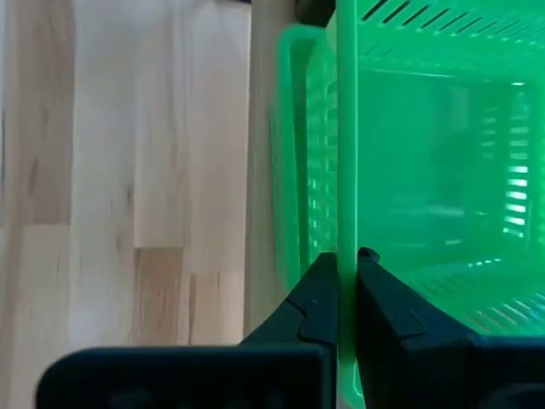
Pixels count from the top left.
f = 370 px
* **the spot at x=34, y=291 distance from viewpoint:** 28.7 cm
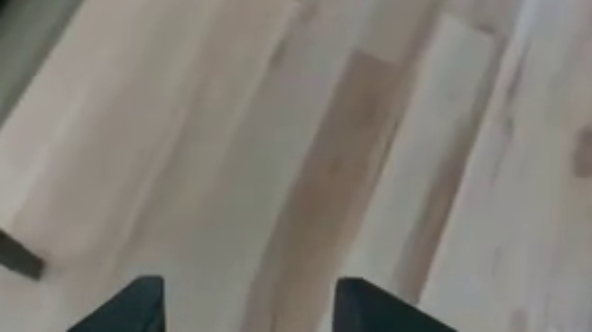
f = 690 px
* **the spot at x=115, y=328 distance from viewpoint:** 8.1 cm
